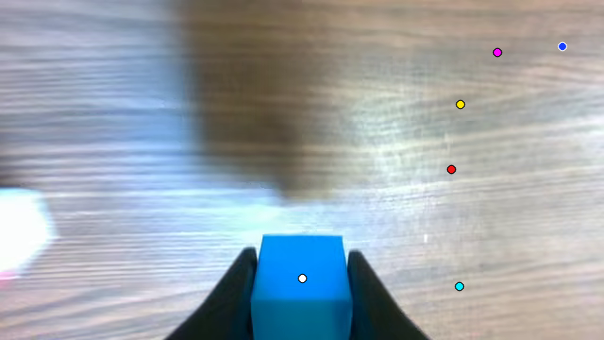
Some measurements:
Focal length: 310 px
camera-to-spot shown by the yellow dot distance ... 12 centimeters
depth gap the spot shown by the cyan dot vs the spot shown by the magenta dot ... 6 centimeters
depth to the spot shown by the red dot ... 13 centimeters
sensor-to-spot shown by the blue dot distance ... 11 centimeters
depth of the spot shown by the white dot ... 8 centimeters
